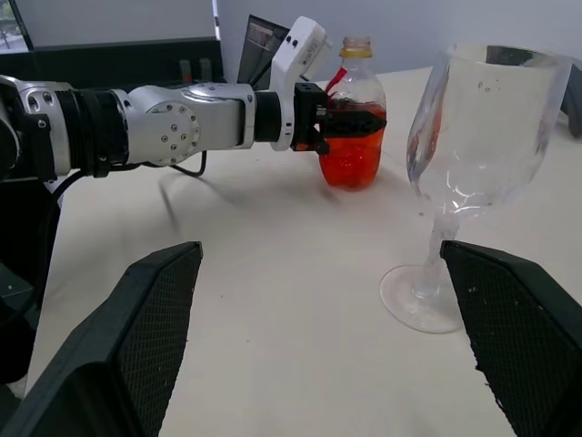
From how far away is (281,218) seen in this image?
0.377m

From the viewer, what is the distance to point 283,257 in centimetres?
32.8

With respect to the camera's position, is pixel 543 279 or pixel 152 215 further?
pixel 152 215

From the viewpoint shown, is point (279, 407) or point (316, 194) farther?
point (316, 194)

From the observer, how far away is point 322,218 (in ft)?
1.235

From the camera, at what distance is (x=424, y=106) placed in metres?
0.198

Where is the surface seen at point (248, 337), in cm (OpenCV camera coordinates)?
(-2.7, 8.6, 25.8)

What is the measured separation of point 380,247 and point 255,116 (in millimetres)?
172

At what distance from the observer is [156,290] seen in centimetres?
7.2

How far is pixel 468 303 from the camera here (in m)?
0.091

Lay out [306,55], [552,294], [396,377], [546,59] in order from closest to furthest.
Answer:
[552,294] < [546,59] < [396,377] < [306,55]

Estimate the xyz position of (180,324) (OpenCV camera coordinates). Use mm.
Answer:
(-25, 25, 84)

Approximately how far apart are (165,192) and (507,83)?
1.151 feet

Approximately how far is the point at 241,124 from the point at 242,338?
198mm

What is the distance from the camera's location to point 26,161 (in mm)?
255

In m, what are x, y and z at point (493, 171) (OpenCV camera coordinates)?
(0.112, -0.025, 0.193)

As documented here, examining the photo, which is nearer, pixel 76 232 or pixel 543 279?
pixel 543 279

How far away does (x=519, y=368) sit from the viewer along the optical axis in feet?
0.232

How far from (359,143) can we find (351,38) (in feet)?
0.349

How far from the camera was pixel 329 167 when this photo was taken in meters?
0.409

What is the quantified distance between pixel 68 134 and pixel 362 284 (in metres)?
0.258

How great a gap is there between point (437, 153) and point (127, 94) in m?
0.253

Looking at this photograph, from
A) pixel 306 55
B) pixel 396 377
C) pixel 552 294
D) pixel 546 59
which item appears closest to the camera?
pixel 552 294
